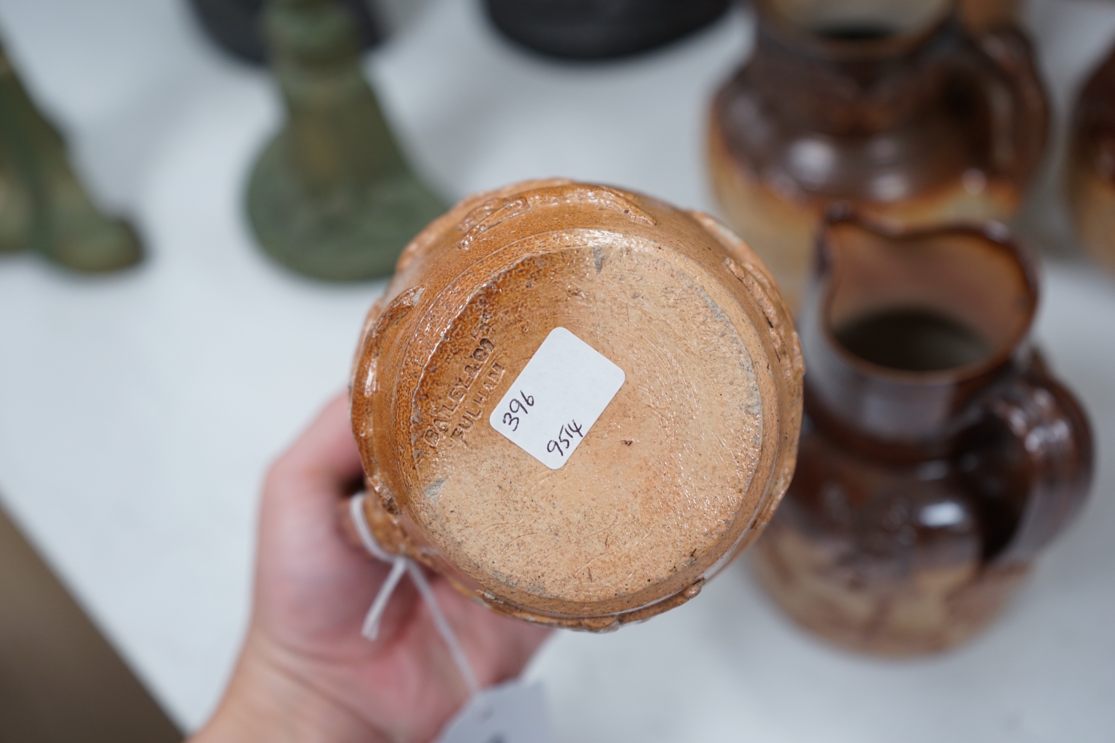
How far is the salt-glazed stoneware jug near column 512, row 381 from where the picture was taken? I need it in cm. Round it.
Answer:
about 36 cm
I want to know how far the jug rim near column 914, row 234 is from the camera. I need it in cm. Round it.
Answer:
about 51 cm
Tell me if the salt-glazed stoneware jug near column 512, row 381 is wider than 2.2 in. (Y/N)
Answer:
Y
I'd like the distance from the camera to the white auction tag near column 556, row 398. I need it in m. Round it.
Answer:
about 0.36 m
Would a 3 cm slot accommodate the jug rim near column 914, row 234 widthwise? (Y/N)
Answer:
N
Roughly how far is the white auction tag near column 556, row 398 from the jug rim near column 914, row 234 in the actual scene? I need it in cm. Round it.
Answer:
about 20 cm
